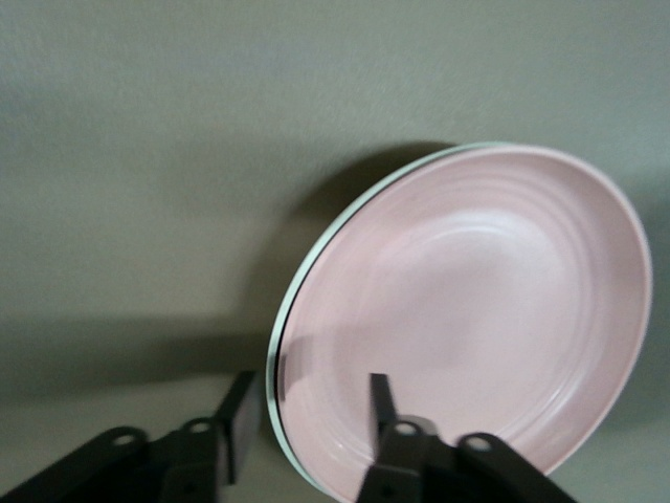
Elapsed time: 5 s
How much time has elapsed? 5 seconds
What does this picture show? A robot gripper's two black fingers reach toward a pink plate stacked on a pale green one, on a plain grey-green surface.
If you measured straight from the pastel pink plate at (472, 324) to the spot at (354, 71) with a ruler, what would you get? Roughly is fine. Don't use digits. one hundred twenty-four millimetres
Depth of the spot at (196, 394) from the viewer? Roughly is fine. Don't use digits. one hundred eighty-one millimetres
Work out how far the pastel pink plate at (472, 324) is from the camera's viewpoint. Roughly is fine. Don't use digits. one hundred ninety-one millimetres
The spot at (644, 102) and the spot at (401, 21): which of them is farther from the lens? the spot at (644, 102)
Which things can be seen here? A pink plate, a pale green plate, two black gripper fingers and a plain surface are in view.
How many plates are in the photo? There are two plates.
